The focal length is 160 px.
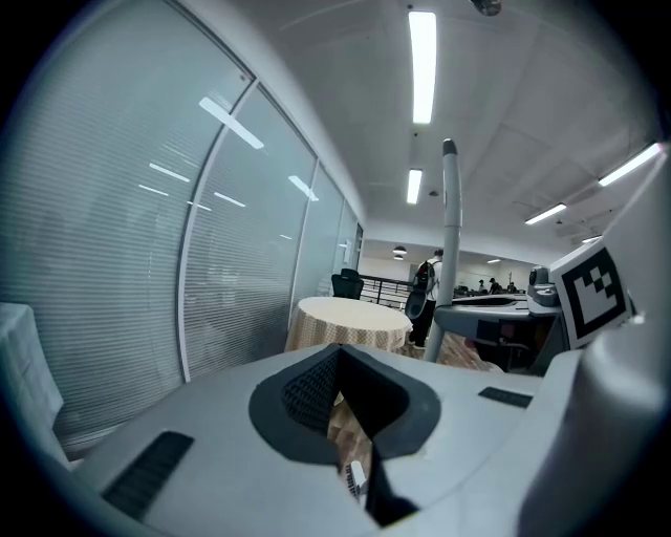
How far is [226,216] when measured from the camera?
2.817ft

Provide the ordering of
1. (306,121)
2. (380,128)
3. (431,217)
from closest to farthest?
(306,121) → (380,128) → (431,217)

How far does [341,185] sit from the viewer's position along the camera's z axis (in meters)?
2.364

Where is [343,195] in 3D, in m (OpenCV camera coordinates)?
(0.108, -1.204, 2.542)

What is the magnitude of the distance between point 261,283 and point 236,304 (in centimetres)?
27.5

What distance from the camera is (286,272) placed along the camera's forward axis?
60.41 inches

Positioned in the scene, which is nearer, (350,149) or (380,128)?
(380,128)

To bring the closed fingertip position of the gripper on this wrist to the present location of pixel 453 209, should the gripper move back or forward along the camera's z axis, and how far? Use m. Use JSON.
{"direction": "forward", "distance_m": 0.043}

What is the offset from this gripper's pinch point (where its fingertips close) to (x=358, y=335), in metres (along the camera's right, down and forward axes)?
(0.120, 0.364, 0.805)

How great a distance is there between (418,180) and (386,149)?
2.554ft

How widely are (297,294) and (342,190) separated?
179.1 cm

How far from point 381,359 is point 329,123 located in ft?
8.350

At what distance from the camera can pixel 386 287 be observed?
4.369 m

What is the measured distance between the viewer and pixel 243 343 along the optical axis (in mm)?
1101

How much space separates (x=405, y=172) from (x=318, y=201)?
6.899 ft

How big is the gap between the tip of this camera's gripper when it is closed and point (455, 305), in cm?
12.5

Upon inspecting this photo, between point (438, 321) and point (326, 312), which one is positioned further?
point (326, 312)

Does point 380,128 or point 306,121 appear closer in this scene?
point 306,121

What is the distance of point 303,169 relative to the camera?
58.15 inches

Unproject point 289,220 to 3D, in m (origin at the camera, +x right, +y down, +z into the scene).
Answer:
(-0.451, -0.442, 1.455)

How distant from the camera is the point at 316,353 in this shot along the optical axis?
0.091m

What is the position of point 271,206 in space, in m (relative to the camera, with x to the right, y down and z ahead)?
(-0.539, -0.497, 1.196)

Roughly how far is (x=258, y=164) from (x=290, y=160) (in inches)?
15.93

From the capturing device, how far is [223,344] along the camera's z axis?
0.924 m

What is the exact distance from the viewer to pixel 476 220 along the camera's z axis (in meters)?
3.486

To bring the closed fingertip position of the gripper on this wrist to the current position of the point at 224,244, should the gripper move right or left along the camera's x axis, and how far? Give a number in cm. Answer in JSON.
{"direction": "left", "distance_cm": 72.1}

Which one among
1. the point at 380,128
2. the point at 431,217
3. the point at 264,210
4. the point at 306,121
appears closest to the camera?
the point at 264,210
